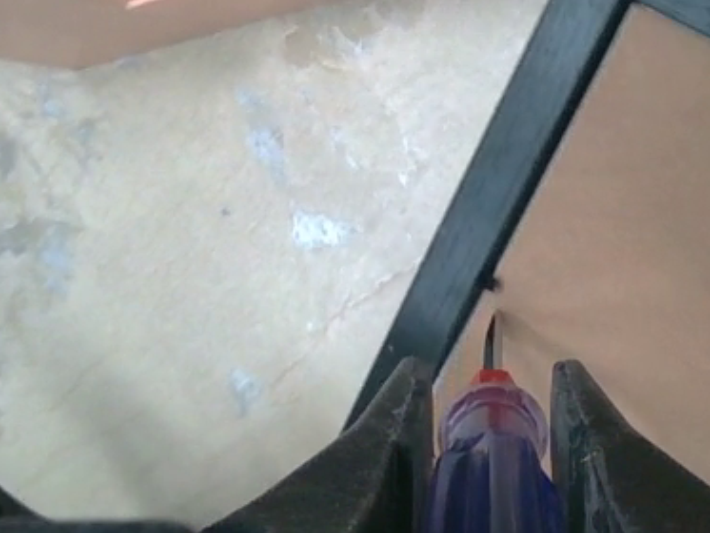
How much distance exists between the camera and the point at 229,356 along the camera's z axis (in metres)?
0.322

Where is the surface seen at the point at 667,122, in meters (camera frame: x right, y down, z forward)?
(0.081, -0.037, 0.205)

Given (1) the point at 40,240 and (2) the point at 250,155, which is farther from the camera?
(1) the point at 40,240

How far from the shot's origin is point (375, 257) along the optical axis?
282 mm

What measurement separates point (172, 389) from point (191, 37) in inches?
5.28

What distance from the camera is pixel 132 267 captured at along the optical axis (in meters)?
0.347

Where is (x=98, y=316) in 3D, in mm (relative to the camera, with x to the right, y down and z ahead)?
(-103, 21, 361)

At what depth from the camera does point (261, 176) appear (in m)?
0.307

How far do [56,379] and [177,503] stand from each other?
8.1 cm

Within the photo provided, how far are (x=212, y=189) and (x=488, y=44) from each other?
0.121 m

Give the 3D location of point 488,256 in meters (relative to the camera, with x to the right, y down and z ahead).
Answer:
(0.038, -0.003, 0.233)

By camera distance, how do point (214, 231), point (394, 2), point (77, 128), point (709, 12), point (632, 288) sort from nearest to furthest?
point (709, 12) → point (632, 288) → point (394, 2) → point (214, 231) → point (77, 128)

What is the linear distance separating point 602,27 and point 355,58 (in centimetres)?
9.6

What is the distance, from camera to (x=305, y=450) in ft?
1.005

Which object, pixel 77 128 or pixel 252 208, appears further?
pixel 77 128

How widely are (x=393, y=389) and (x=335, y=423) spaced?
0.576 feet

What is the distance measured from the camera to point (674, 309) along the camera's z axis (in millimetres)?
209

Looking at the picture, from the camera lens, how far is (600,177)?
216mm

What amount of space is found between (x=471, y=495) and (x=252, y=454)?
219 mm

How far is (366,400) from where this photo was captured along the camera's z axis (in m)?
0.277

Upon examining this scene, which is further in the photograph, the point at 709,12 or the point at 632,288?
the point at 632,288

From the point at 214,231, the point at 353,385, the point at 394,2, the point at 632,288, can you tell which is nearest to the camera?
the point at 632,288

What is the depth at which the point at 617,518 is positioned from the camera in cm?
7.4
